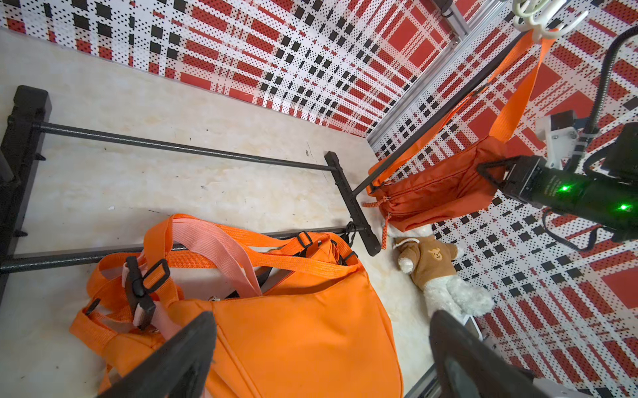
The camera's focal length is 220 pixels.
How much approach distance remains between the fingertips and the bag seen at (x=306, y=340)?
0.097 m
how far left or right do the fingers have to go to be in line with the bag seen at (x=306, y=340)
left: 0.018 m
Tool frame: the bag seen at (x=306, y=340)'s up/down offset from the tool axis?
down: 0.166 m
